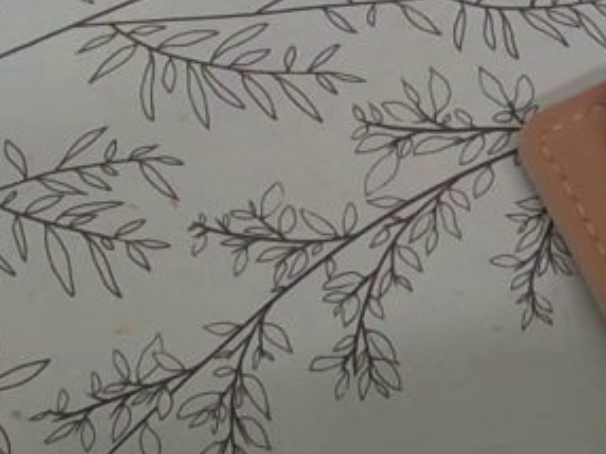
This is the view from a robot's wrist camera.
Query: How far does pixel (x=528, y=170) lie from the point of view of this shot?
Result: 11.3 cm
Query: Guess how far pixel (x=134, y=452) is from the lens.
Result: 11.4 cm
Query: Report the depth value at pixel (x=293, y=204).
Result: 11.7 cm
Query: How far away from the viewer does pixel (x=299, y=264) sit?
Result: 11.6 cm
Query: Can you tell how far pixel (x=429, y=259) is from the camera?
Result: 11.4 cm
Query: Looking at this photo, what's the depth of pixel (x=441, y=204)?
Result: 11.5 cm
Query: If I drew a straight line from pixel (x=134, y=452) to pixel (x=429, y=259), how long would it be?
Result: 4.7 cm
